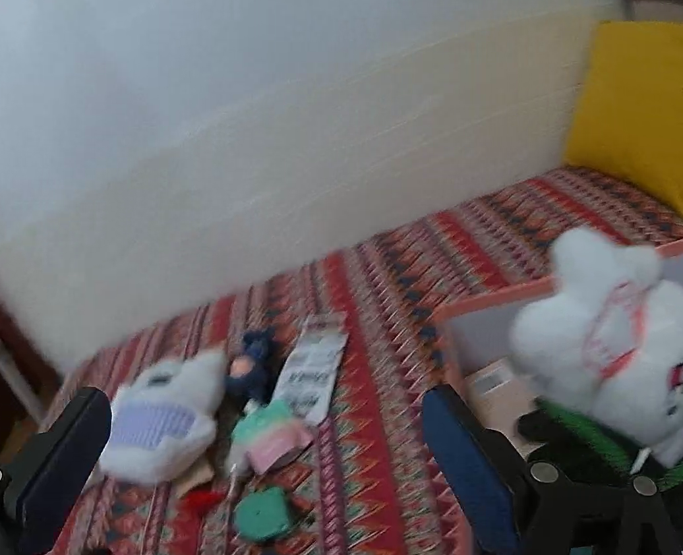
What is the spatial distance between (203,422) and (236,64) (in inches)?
23.01

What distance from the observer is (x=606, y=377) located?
28.0cm

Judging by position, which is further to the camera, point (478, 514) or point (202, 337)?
point (202, 337)

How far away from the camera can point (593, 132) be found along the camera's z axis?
26.52 inches

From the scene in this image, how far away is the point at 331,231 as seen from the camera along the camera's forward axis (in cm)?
81.3

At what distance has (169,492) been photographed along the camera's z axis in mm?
419

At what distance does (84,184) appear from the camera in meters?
0.688

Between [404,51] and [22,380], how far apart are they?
3.781 feet

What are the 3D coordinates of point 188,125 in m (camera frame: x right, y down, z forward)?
(-0.273, -0.282, 0.671)

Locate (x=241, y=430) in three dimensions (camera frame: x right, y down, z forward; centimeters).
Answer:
(-11.4, 18.4, 44.9)

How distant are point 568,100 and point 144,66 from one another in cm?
86.5

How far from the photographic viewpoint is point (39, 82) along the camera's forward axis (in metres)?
0.563

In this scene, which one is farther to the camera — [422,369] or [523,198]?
[523,198]

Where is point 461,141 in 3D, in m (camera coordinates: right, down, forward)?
(0.246, -0.265, 0.753)

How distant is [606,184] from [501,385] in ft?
1.764

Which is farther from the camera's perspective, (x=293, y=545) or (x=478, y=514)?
(x=293, y=545)

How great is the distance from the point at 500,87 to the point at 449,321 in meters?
0.580

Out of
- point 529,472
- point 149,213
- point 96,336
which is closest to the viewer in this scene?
point 529,472

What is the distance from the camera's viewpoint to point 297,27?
0.612 meters

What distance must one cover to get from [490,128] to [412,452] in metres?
0.637

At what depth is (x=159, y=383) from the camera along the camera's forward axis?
486 millimetres

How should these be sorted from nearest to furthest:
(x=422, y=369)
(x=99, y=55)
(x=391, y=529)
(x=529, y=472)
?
(x=529, y=472), (x=391, y=529), (x=422, y=369), (x=99, y=55)

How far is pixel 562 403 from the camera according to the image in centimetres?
30.7
